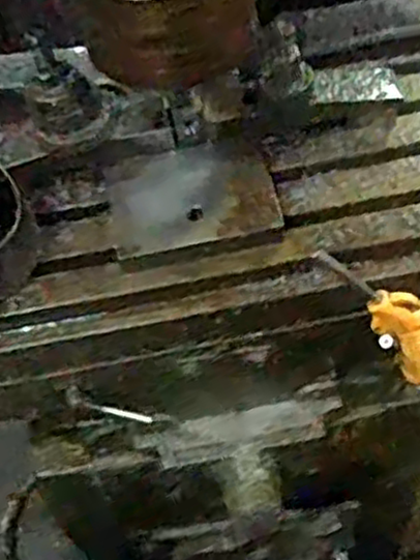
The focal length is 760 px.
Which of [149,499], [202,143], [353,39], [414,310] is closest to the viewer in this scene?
[414,310]

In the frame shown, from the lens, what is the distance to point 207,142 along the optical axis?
0.629 m

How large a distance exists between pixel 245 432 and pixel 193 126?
0.272m

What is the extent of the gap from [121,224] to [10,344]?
0.125 metres

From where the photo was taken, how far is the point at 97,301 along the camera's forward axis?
0.578 meters

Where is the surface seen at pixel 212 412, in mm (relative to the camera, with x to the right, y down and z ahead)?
(3, 120, 691)

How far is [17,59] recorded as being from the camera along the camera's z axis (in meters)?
0.709

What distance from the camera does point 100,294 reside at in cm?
58.0

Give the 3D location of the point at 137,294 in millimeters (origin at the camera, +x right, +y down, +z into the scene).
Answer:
(-54, 11, 579)

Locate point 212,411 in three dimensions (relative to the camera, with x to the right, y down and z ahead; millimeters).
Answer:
(3, 119, 691)

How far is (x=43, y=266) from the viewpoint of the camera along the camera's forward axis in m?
0.594

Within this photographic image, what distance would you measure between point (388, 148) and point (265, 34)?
145mm

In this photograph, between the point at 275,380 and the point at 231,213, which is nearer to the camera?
the point at 231,213

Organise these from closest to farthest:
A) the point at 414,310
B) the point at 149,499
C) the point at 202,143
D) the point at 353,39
the point at 414,310 < the point at 202,143 < the point at 353,39 < the point at 149,499

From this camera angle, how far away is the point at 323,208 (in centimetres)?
60.1

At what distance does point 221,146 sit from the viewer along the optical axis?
632 millimetres

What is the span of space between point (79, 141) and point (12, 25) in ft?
1.037

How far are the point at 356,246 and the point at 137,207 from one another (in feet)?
0.572

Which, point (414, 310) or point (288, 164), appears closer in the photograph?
point (414, 310)

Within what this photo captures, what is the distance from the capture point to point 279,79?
0.609 m

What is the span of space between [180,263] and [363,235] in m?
0.143

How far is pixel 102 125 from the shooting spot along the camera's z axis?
609 millimetres
